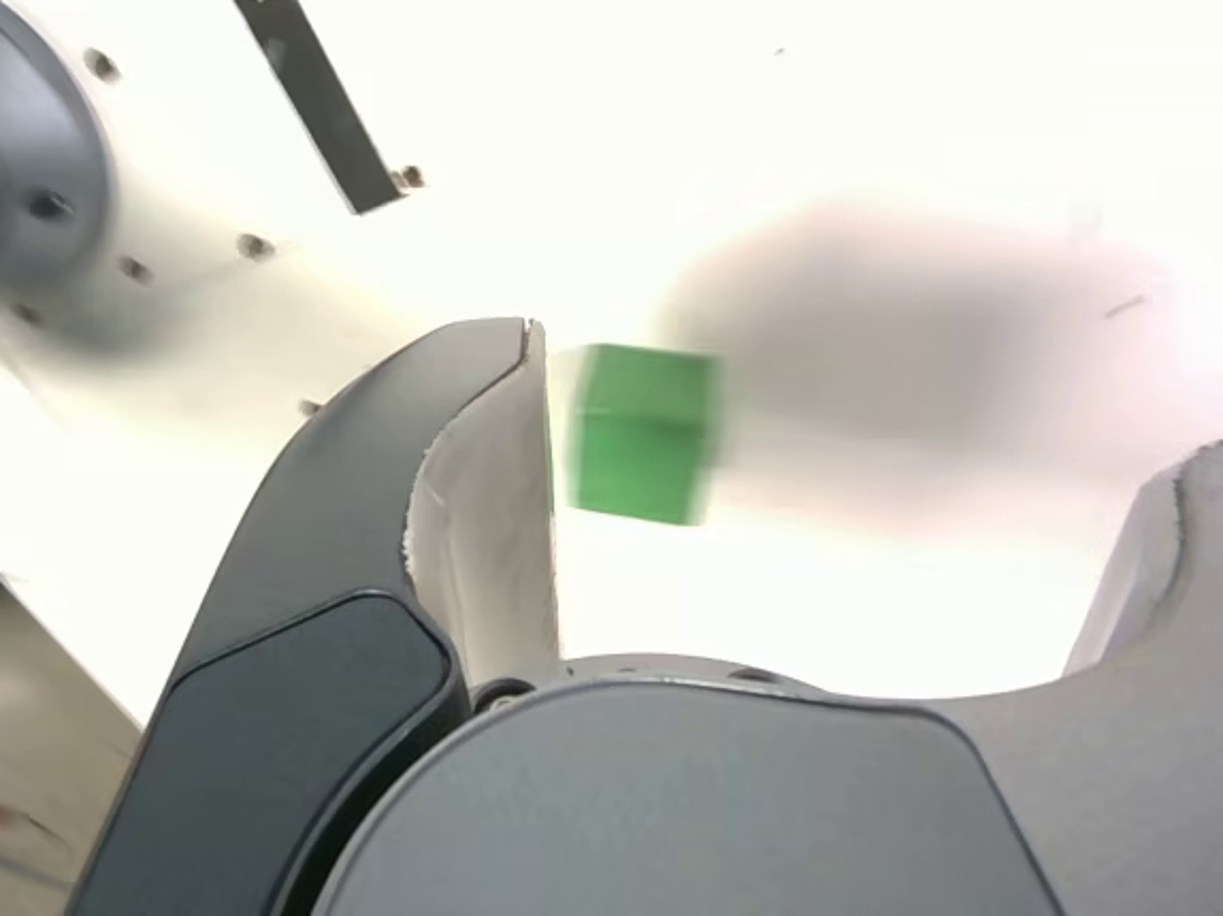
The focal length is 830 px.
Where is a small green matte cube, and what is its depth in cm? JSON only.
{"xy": [648, 403], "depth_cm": 24.5}
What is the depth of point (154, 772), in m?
0.06
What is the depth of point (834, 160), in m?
0.23
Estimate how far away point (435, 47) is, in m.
0.24
